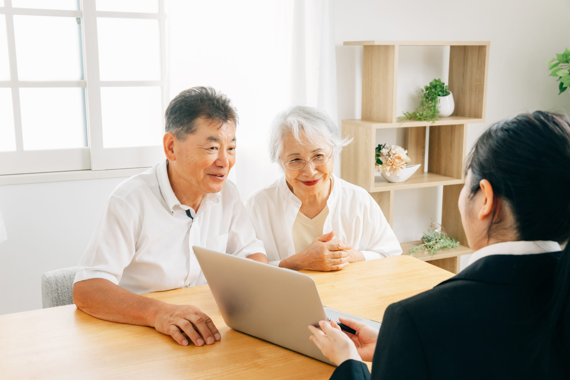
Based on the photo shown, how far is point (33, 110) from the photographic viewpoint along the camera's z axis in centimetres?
265

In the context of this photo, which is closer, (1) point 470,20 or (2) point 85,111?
(2) point 85,111

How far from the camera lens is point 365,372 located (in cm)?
96

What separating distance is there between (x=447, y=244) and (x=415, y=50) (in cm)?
128

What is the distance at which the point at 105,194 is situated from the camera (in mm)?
2706

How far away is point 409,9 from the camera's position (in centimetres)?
317

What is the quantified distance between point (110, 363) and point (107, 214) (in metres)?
0.58

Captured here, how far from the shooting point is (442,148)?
3310mm

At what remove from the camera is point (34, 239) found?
101 inches

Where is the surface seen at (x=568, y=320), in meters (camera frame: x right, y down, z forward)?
(0.39, 0.18, 0.69)

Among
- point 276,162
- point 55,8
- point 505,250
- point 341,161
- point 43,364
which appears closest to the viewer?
point 505,250

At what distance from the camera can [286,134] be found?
6.78ft

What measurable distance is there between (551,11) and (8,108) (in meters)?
3.58

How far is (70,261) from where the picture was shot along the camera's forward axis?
2.67 m

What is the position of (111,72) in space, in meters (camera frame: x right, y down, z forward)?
(-0.95, -0.64, 2.73)

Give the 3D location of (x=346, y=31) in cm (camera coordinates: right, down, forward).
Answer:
(38, -97, 305)

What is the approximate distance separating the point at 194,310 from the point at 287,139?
0.93 m

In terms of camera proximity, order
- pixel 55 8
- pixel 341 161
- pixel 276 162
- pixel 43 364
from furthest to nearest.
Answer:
pixel 341 161, pixel 55 8, pixel 276 162, pixel 43 364

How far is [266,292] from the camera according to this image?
119 centimetres

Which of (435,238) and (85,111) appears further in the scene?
(435,238)

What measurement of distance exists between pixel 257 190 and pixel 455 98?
5.78ft

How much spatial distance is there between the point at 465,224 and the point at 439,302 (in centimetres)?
20

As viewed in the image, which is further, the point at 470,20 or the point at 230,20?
the point at 470,20
